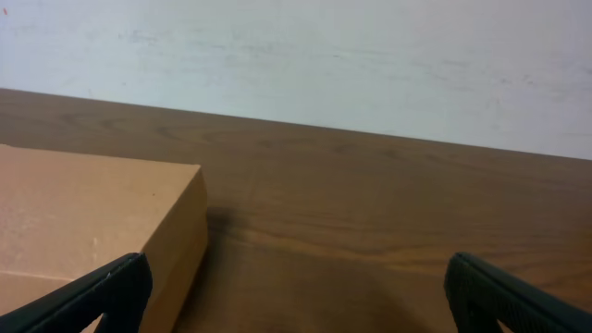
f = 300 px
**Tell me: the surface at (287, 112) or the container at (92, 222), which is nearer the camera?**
It's the container at (92, 222).

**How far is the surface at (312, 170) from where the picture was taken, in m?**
Close to 0.468 metres.

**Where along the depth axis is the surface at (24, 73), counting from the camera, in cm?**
It's 67.4 centimetres away.

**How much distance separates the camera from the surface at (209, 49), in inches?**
Its depth is about 22.4 inches.

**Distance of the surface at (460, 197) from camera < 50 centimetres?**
yes

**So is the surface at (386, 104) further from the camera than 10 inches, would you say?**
yes

